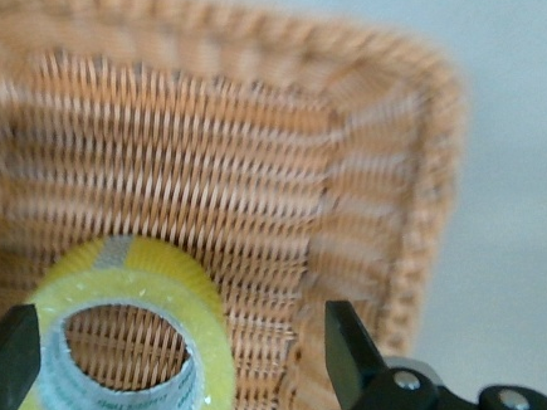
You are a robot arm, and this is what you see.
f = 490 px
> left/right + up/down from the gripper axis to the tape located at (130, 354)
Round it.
Left by 4 cm, down by 8 cm.
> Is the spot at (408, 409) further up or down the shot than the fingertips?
Down.
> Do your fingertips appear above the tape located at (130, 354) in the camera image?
Yes.
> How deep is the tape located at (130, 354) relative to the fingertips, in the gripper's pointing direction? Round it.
Around 10 cm.
